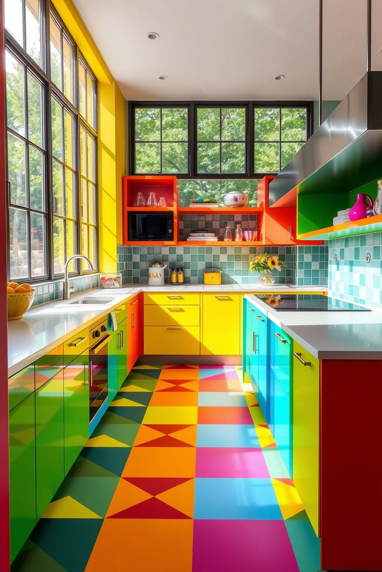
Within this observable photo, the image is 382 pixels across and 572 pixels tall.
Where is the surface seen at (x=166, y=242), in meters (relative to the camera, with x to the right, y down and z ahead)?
(-0.28, -0.49, 4.70)

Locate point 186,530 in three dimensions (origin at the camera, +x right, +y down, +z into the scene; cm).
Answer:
(-2, 104, 177)

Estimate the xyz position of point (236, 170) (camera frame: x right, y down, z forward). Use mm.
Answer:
(545, -1394, 5023)

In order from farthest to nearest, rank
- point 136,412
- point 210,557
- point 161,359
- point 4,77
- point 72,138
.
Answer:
point 161,359 > point 72,138 > point 136,412 > point 210,557 > point 4,77

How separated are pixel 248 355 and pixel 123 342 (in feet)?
3.62

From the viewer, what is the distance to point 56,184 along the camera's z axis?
3.34 metres

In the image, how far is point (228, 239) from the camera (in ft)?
16.1

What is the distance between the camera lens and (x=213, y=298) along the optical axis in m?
4.35

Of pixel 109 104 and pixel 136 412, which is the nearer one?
pixel 136 412

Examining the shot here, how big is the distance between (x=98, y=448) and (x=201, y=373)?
1793 mm

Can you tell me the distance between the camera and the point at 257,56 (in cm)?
379

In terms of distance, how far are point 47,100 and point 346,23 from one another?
236cm

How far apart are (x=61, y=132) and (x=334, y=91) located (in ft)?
9.90

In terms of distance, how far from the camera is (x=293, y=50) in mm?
3668

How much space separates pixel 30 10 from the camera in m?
2.78

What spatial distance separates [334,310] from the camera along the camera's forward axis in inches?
102

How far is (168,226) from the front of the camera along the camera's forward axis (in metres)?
4.68

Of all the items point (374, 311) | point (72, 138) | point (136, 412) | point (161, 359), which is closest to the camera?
point (374, 311)

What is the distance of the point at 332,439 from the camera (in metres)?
1.47

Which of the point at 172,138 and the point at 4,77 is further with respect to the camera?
the point at 172,138

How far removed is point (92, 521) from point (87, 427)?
600 millimetres

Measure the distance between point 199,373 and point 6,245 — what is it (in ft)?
11.9

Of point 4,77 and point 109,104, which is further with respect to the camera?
point 109,104
